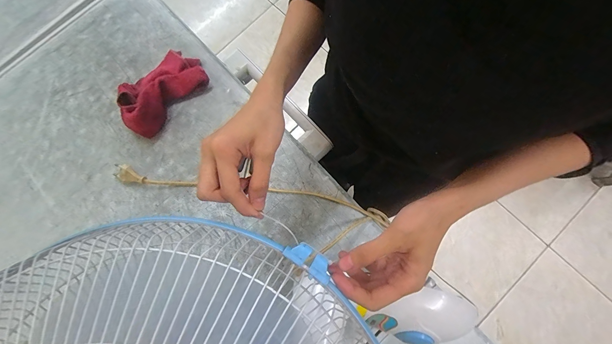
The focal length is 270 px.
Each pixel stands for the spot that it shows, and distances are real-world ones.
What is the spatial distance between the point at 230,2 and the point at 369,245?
1670 millimetres

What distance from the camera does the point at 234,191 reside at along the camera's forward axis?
9.28 inches

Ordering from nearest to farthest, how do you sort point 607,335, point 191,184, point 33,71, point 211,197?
1. point 211,197
2. point 191,184
3. point 33,71
4. point 607,335

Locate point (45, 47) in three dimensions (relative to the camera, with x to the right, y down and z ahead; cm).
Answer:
(-51.3, -24.4, 53.3)

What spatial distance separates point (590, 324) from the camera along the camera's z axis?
1199 mm

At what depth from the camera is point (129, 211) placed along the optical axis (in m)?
0.46

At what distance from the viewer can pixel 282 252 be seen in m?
0.24

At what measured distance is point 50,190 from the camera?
47.4 cm

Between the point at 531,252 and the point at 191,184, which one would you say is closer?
the point at 191,184

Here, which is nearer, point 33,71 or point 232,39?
point 33,71

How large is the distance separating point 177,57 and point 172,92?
3.16 inches

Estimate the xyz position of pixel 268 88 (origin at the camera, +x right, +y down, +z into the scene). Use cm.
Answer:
(-3.7, -8.2, 26.8)

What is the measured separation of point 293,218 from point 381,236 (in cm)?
23.9

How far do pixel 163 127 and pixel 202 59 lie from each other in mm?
147

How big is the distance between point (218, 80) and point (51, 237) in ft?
1.29

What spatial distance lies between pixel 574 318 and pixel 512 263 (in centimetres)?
35.0

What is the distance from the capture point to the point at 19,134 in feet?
1.64

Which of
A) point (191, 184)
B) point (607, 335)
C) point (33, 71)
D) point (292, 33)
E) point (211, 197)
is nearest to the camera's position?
point (211, 197)

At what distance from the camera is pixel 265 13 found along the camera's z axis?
59.03 inches

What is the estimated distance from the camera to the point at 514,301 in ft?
3.94

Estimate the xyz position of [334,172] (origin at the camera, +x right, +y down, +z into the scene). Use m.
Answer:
(0.057, 0.001, 0.542)

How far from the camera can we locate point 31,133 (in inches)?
19.74

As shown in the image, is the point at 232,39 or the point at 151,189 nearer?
the point at 151,189
